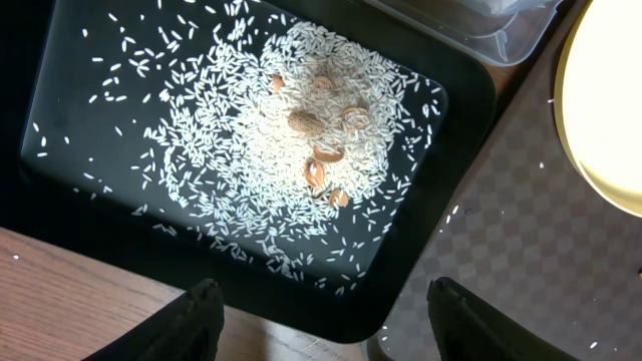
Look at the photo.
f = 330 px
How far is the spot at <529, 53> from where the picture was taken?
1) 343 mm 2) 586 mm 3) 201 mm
3
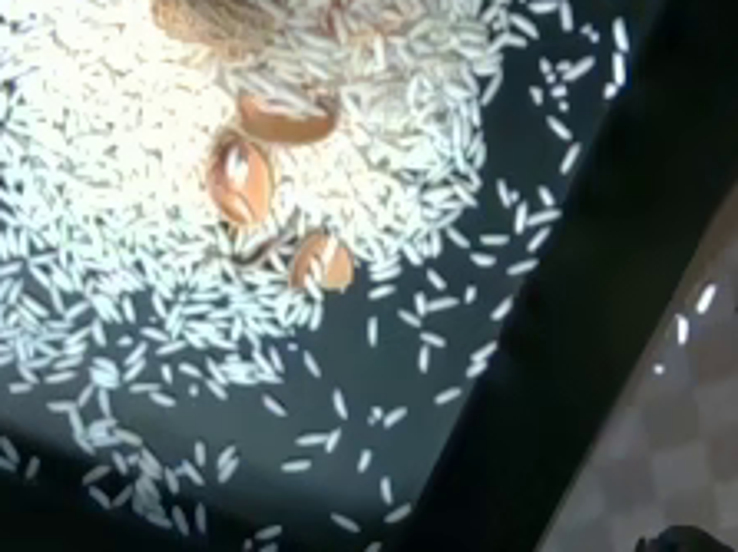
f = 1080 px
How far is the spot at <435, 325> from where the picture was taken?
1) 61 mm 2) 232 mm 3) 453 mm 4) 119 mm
2
